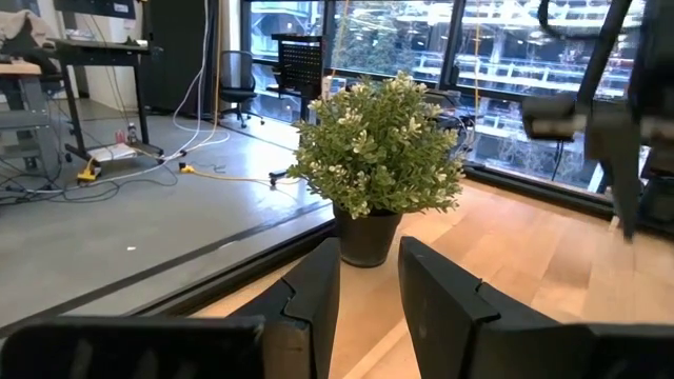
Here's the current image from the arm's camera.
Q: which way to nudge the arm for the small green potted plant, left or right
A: right
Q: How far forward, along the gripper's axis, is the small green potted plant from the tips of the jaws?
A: around 8.6 inches
